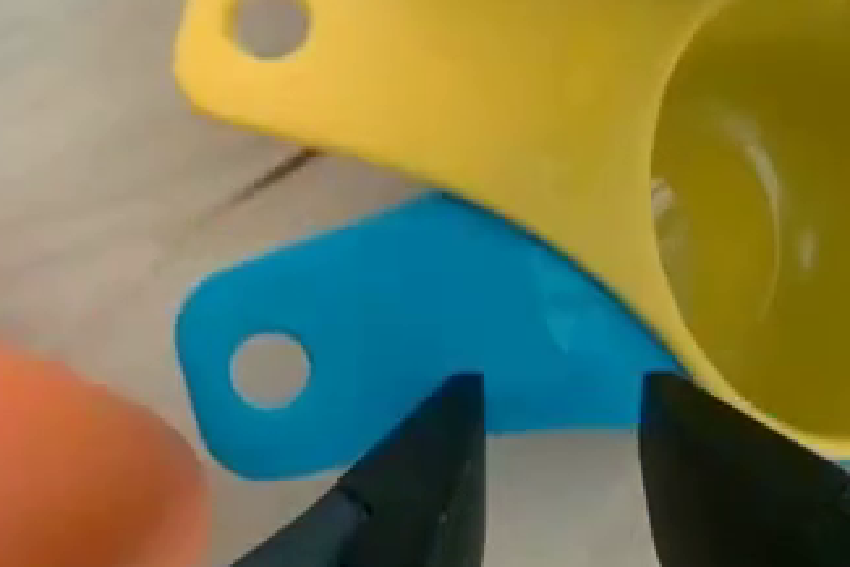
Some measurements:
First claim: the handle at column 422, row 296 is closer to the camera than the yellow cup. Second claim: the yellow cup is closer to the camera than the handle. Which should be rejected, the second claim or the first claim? The second claim
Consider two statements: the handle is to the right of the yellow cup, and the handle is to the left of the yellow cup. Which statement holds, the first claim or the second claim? The second claim
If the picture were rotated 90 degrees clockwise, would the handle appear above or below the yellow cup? Above
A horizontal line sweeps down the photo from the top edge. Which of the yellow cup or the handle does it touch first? The yellow cup
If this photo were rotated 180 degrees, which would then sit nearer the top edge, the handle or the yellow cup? The handle
